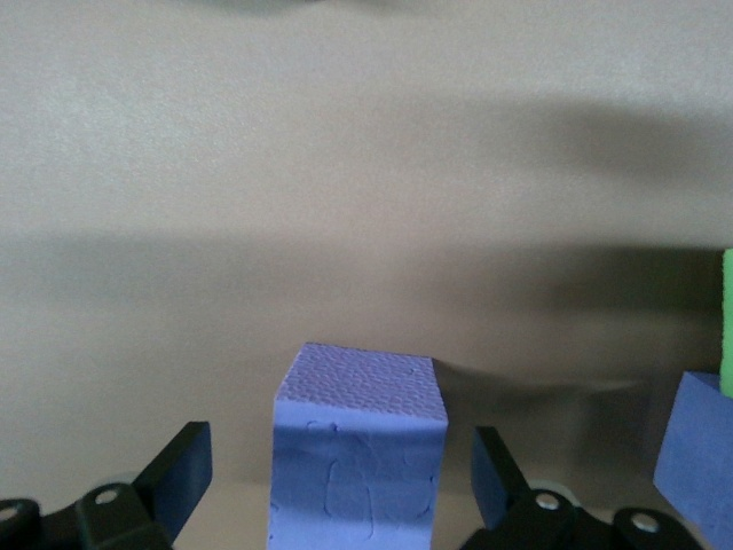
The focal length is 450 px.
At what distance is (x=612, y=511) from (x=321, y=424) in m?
0.166

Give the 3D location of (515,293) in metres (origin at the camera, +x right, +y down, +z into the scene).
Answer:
(0.065, 0.006, 0.197)

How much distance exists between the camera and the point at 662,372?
7.95 inches

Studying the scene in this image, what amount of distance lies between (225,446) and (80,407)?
0.073 m

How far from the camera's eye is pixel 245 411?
21.2 cm

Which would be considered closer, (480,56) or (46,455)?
(480,56)

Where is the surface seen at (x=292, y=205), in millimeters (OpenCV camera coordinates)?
(-34, -32, 193)

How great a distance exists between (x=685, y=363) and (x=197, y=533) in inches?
9.91

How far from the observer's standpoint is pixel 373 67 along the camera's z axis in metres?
0.180

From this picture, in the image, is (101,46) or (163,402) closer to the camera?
(101,46)

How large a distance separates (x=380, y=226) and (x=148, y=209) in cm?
10.3

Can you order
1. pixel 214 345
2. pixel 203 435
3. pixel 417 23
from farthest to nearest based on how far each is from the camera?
pixel 214 345 → pixel 417 23 → pixel 203 435

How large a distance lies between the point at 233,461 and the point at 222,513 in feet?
0.102

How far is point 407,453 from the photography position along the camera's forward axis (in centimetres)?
14.8

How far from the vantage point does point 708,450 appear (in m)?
0.181

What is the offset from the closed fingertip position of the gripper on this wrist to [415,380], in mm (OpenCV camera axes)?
(28, -22, 12)

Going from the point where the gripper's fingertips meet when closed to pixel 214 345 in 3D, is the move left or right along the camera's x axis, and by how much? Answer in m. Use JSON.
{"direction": "left", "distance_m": 0.062}

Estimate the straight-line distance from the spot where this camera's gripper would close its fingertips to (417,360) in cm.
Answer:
5.4

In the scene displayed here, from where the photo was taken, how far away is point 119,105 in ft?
0.612

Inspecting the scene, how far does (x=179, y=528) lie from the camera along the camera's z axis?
0.127 metres

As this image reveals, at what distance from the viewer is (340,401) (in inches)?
5.94

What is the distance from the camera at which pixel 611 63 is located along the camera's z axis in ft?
0.580

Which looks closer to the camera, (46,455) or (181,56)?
(181,56)

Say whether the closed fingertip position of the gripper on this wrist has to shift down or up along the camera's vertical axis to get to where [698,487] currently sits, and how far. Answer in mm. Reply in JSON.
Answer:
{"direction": "down", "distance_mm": 24}

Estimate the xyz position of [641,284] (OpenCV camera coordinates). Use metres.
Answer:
(0.120, 0.002, 0.194)

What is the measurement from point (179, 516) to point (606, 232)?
191 mm

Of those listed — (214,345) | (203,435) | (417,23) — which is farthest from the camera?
(214,345)
